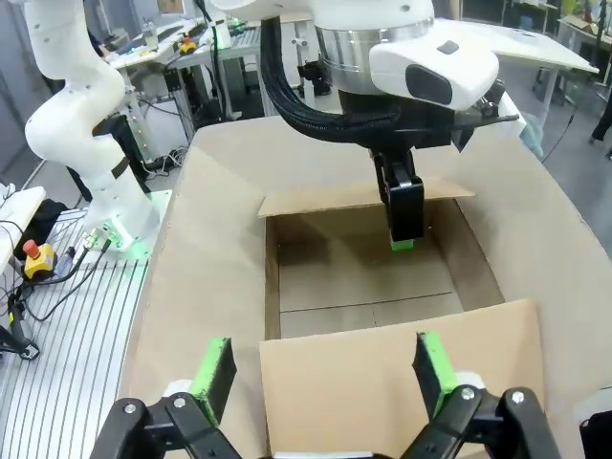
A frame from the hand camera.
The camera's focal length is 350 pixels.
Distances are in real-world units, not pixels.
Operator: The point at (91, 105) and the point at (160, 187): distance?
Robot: distance from the point at (91, 105) to the point at (160, 187) is roughly 1.72 m
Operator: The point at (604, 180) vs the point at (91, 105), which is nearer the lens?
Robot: Of the point at (604, 180) and the point at (91, 105), the one in front from the camera's view is the point at (91, 105).
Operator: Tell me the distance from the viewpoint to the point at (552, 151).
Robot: The point at (552, 151) has a depth from the camera of 2.13 m.
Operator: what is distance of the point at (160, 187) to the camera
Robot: Relative to the camera, the point at (160, 187) sits at a depth of 2.15 m.
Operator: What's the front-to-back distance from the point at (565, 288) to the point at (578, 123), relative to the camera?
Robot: The additional distance from the camera to the point at (578, 123), beyond the point at (565, 288), is 2.18 m.
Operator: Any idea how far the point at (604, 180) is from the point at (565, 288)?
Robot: The straight-line distance between the point at (604, 180) and the point at (565, 288) is 2.57 m.
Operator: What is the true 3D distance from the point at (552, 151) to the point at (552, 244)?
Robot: The actual distance between the point at (552, 151) and the point at (552, 244) is close to 2.54 m.
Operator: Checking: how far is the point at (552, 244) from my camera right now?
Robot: From the lens, the point at (552, 244) is about 0.27 m away.
